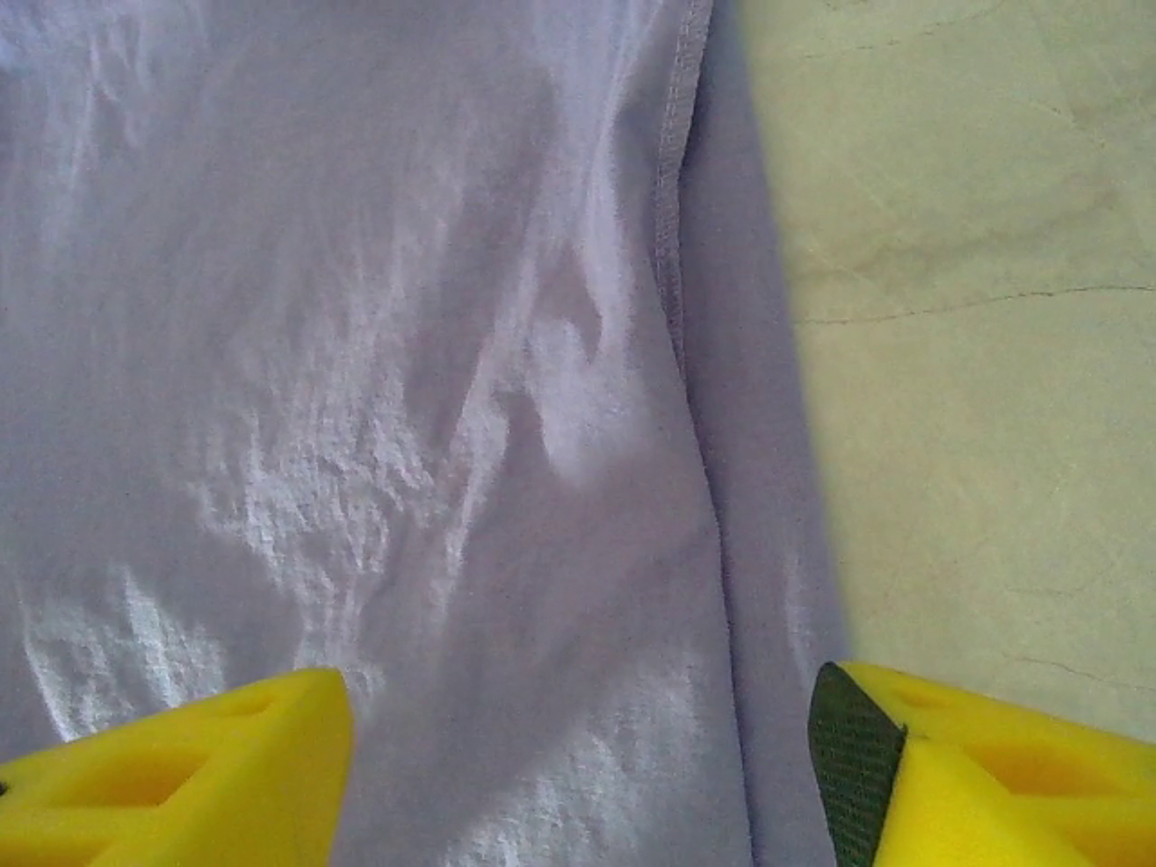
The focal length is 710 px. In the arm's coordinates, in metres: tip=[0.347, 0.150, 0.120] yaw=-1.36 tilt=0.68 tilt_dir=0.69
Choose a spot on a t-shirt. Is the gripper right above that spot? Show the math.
T-shirt: at (362, 362)
Going straight down, the gripper lands at: (710, 617)
Offset right in the picture ~ -0.116 m
Offset up in the picture ~ 0.080 m
Picture right, in the arm's axes = (cos(yaw), sin(yaw)) = (cos(-1.36), sin(-1.36)) = (0.209, -0.978)
Picture up, in the arm's axes = (-sin(yaw), cos(yaw)) = (0.978, 0.209)
Move = offset right * picture right + offset up * picture up = -0.116 * (0.209, -0.978) + 0.080 * (0.978, 0.209) = (0.054, 0.130) m
New position = tip + move = (0.347, 0.150) + (0.054, 0.130) = (0.401, 0.280) m
Length of the move = sqrt(0.054**2 + 0.130**2) = 0.141 m
Lined up (within 0.02 m)? 0.141 >= 0.02, so no
